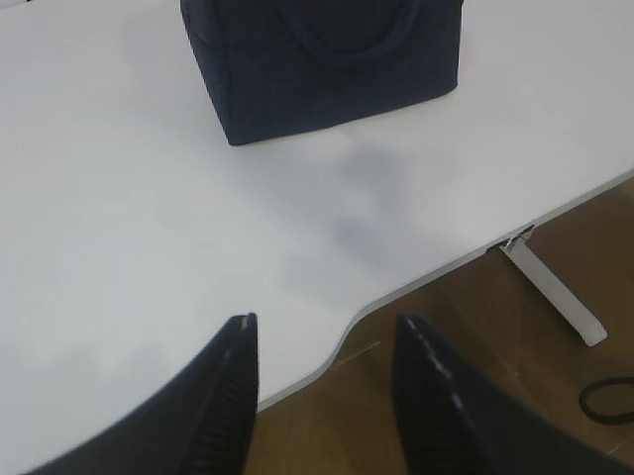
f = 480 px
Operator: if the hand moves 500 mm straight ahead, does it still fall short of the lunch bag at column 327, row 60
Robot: no
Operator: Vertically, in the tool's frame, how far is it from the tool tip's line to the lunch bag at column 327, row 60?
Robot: up: 58 mm
